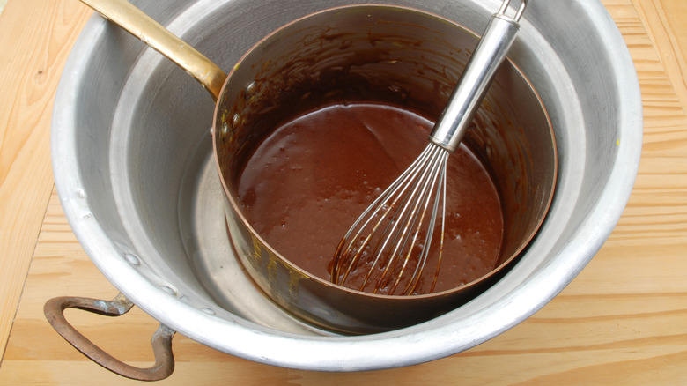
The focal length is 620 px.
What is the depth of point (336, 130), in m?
0.42
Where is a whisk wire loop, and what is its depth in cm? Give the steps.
Position in the image: (397, 228)
Edges: (360, 288), (445, 151)
Size in pixels = sqrt((445 - 360)^2 + (288 - 151)^2) = 161 px
Actual size: about 9.6 cm
Depth = focal length * actual size / size in pixels = 620 * 9.6 / 161 = 37.0 cm
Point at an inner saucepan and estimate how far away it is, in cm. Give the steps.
Position in the image: (358, 145)
Edges: (213, 137), (554, 180)
Size in pixels = sqrt((554 - 213)^2 + (180 - 137)^2) = 344 px
Actual size: about 21.3 cm
Depth = focal length * actual size / size in pixels = 620 * 21.3 / 344 = 38.4 cm
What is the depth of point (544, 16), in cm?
34.2
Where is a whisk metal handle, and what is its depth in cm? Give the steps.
Position in the image: (476, 80)
Edges: (440, 145), (523, 1)
Size in pixels = sqrt((523 - 440)^2 + (145 - 1)^2) = 166 px
Actual size: about 8.8 cm
Depth = focal length * actual size / size in pixels = 620 * 8.8 / 166 = 32.9 cm
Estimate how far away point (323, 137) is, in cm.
41.9
